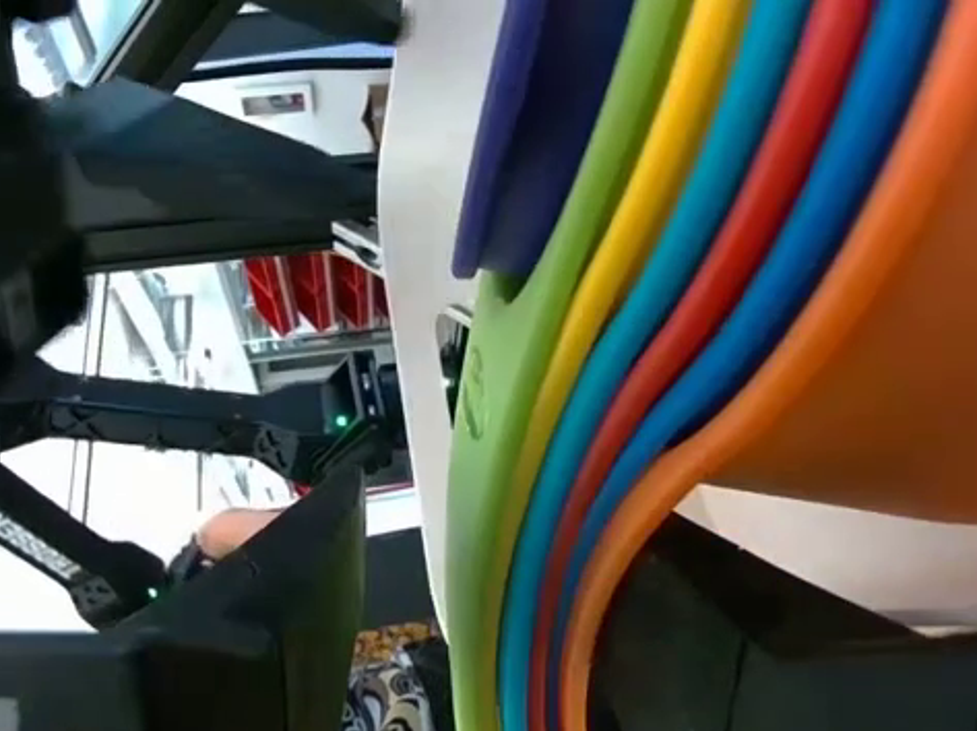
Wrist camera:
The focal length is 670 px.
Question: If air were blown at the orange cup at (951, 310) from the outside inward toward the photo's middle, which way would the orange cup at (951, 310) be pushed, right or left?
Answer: left

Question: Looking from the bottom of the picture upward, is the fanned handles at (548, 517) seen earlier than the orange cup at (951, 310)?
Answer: yes

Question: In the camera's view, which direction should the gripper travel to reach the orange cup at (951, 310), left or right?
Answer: right

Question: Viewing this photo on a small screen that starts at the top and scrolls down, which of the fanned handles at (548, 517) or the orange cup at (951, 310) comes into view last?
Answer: the fanned handles

